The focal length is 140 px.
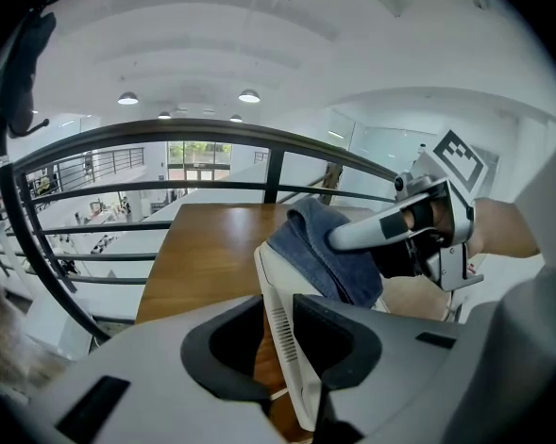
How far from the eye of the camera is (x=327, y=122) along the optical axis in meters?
3.907

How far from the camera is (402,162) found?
132.47 inches

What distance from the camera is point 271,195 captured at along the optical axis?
654 millimetres

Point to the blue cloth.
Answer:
(322, 251)

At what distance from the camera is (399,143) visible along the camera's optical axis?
10.908 feet

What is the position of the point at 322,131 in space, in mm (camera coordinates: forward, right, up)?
(4076, 1416, 2936)

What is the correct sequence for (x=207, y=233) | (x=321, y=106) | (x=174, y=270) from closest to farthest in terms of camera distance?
1. (x=174, y=270)
2. (x=207, y=233)
3. (x=321, y=106)

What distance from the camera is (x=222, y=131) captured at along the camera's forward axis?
16.88 inches

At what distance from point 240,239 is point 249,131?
0.389 metres

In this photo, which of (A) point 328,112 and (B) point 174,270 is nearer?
(B) point 174,270

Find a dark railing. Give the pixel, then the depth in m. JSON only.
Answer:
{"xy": [165, 133], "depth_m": 0.362}

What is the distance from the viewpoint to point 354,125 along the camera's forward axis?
408.8cm

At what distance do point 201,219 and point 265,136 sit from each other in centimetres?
37.3

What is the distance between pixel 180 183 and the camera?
1.618 feet

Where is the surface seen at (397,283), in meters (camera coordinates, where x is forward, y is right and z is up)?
(0.266, 0.290, -0.146)

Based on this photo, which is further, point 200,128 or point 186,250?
point 200,128

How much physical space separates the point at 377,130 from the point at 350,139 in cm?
100.4

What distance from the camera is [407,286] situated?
25.8cm

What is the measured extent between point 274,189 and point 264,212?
7.33 inches
